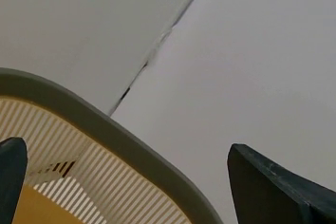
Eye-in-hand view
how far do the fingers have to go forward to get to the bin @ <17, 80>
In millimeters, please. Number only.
124
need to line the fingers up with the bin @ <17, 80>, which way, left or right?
left
